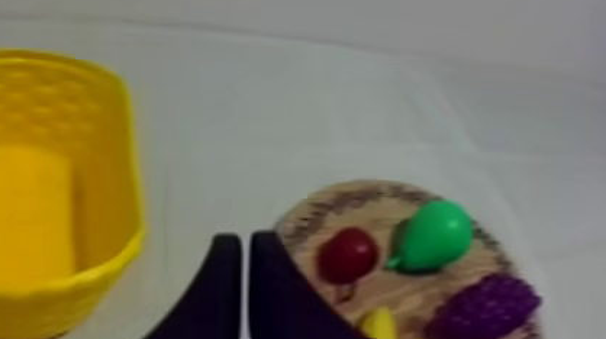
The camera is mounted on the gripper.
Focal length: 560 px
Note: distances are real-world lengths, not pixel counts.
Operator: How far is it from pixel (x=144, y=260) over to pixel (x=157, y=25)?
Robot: approximately 14 in
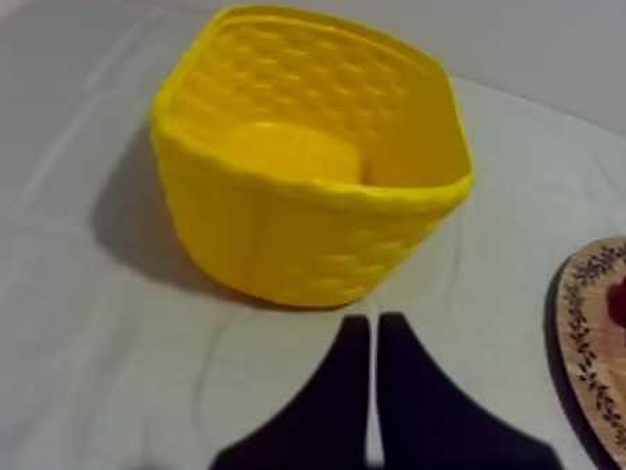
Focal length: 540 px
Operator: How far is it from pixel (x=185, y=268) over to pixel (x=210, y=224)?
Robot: approximately 3 in
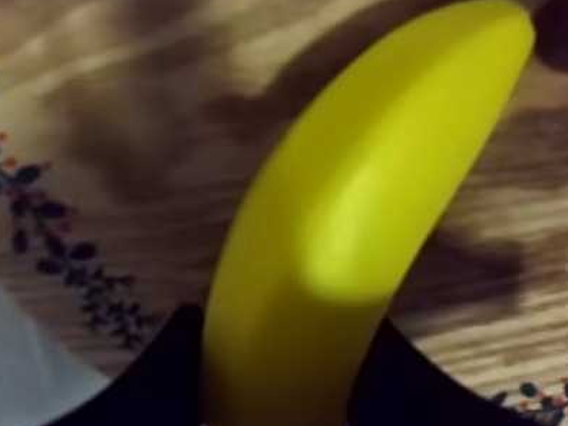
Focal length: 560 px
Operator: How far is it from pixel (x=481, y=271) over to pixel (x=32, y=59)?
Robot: approximately 5 in
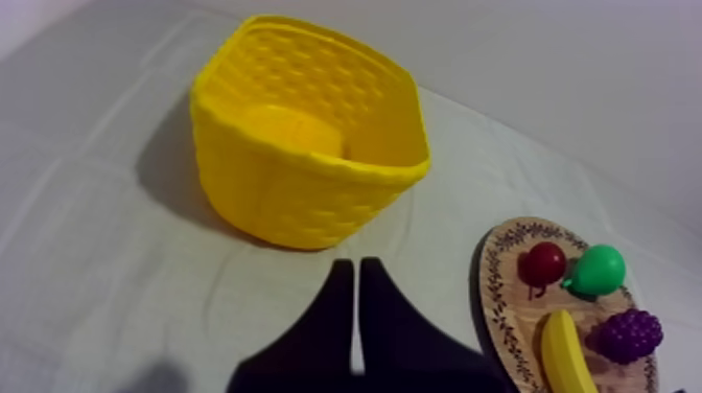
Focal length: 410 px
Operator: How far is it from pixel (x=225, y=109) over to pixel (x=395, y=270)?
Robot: approximately 9 in
